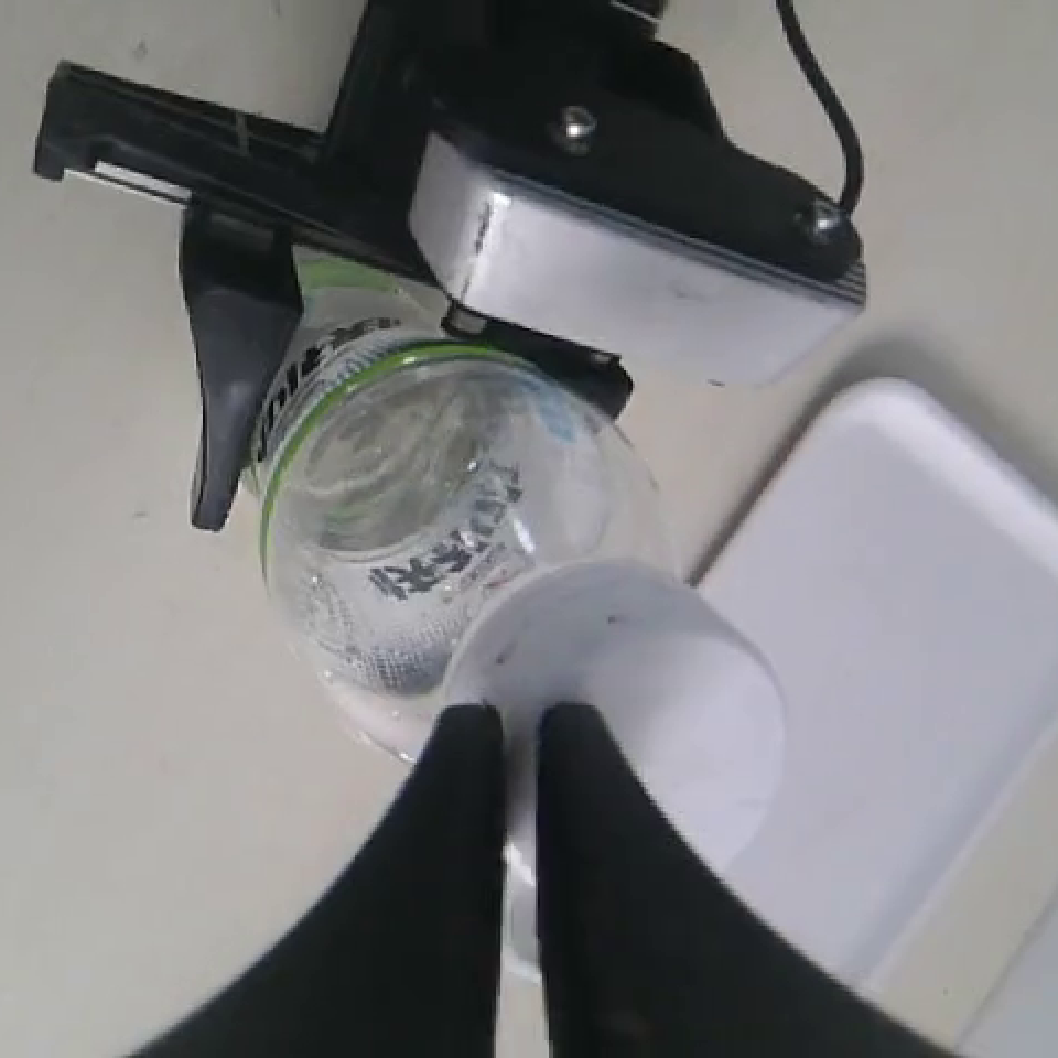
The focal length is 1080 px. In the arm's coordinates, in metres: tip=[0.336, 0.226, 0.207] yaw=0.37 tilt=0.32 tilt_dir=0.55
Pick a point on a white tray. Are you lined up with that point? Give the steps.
White tray: at (933, 616)
Where the gripper would land: (439, 648)
Offset right in the picture ≈ 0.237 m
Offset up in the picture ≈ -0.096 m (measured in the arm's xy plane; from this camera angle, the point appears above the landing spot)
Picture right, in the arm's axes = (cos(yaw), sin(yaw)) = (cos(0.37), sin(0.37)) = (0.932, 0.362)
Picture up, in the arm's axes = (-sin(yaw), cos(yaw)) = (-0.362, 0.932)
Move = offset right × picture right + offset up × picture up = 0.237 × (0.932, 0.362) + (-0.096) × (-0.362, 0.932) = (0.256, -0.004) m
Target = tip + move = (0.336, 0.226) + (0.256, -0.004) = (0.592, 0.222) m
Distance to move = √(0.256² + (-0.004)²) = 0.256 m
Lined up (within 0.02 m)? 0.256 ≥ 0.02, so no
